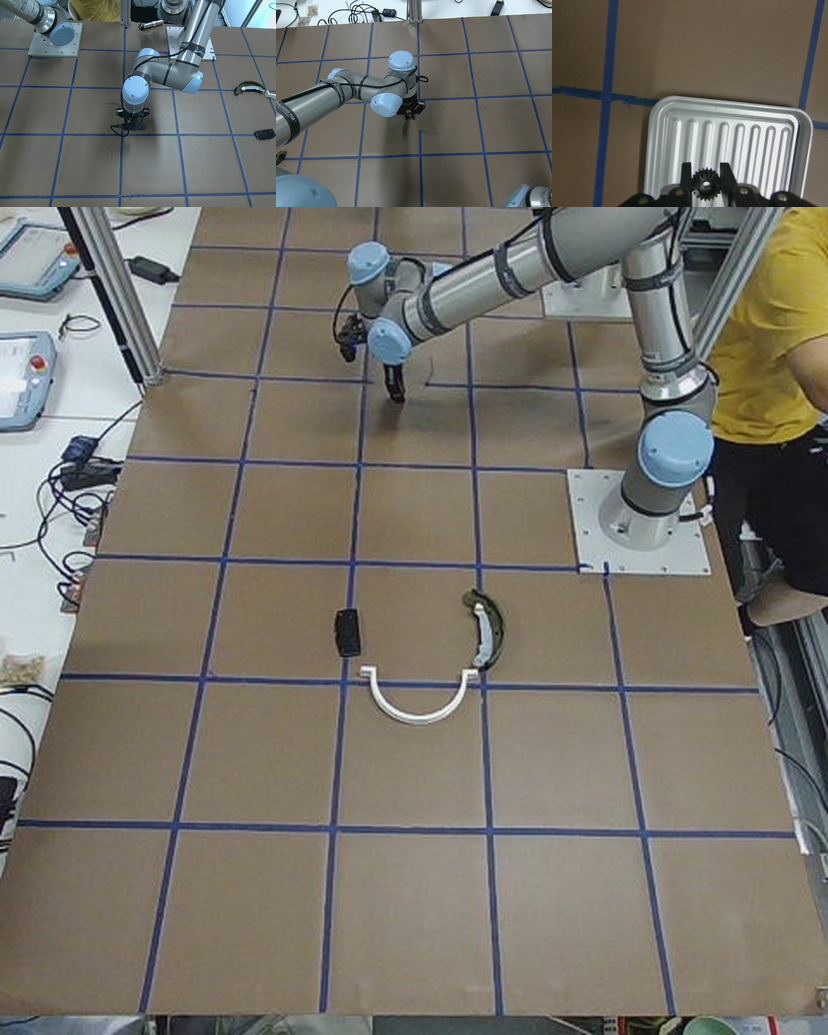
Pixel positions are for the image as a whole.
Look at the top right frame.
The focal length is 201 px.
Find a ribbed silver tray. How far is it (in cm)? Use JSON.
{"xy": [733, 129], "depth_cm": 24.2}
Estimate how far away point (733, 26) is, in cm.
23.1
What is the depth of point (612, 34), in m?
0.216
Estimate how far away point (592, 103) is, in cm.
22.2
